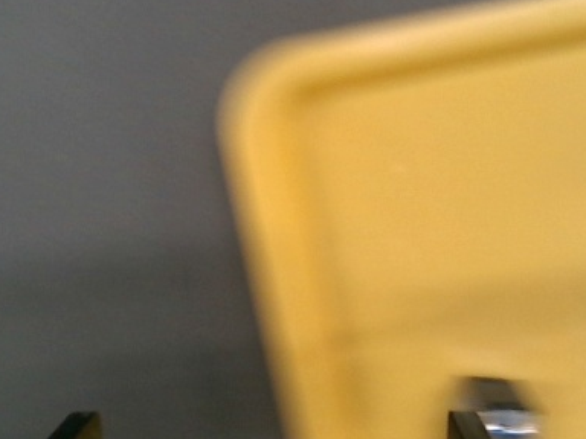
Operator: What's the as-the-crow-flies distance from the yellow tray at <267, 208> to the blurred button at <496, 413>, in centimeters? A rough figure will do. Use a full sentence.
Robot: The distance of the yellow tray at <267, 208> from the blurred button at <496, 413> is about 14 cm.
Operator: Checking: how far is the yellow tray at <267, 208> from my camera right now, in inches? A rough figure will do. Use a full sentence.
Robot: Along the camera's viewing axis, the yellow tray at <267, 208> is 10 in out.
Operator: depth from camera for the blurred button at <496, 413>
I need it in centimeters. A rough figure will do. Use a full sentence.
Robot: The range from the camera to the blurred button at <496, 413> is 27 cm.
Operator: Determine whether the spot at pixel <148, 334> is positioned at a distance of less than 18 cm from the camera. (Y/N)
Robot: N.
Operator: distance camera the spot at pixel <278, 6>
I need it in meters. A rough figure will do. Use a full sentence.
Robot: Seen from the camera, the spot at pixel <278, 6> lies at a depth of 0.27 m.
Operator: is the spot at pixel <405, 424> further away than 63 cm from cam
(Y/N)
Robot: N.
